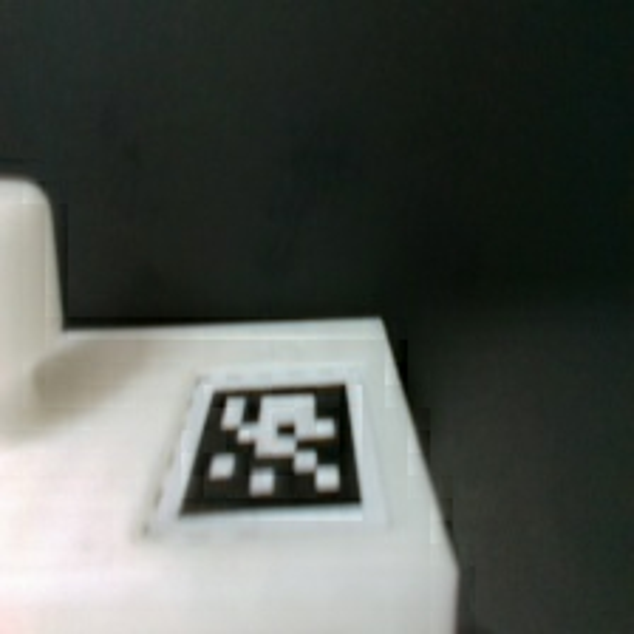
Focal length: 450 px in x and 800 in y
- distance camera to pixel (496, 516): 0.096 m
- pixel (352, 253) depth value: 0.085 m
- depth of pixel (558, 346): 0.090 m
- range to pixel (117, 241): 0.084 m
- pixel (80, 120) z distance from camera: 0.080 m
- depth of pixel (329, 301): 0.087 m
- lens-to-pixel (29, 159) distance: 0.081 m
